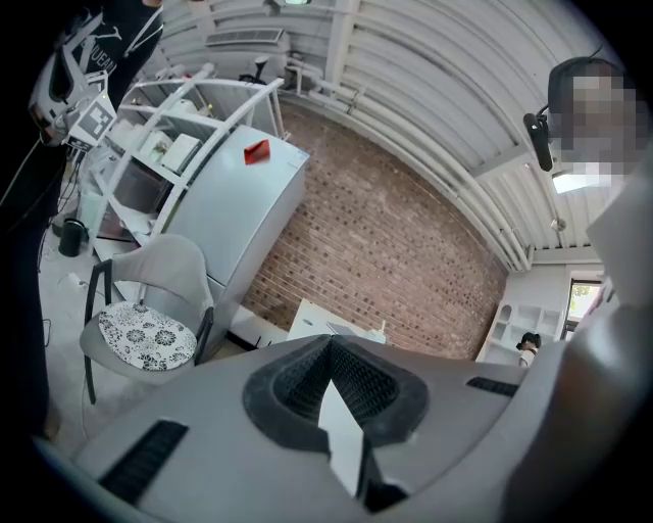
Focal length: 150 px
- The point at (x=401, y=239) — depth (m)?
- The camera is 1.560 meters from the point at (x=401, y=239).
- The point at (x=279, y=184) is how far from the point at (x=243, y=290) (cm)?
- approx 85.5 centimeters
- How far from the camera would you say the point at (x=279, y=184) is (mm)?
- Around 773 millimeters.
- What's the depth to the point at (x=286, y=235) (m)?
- Somewhere near 1.399 meters.
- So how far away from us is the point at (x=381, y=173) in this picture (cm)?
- Roughly 154.5 centimeters.
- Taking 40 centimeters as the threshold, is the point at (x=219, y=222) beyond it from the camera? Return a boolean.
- True
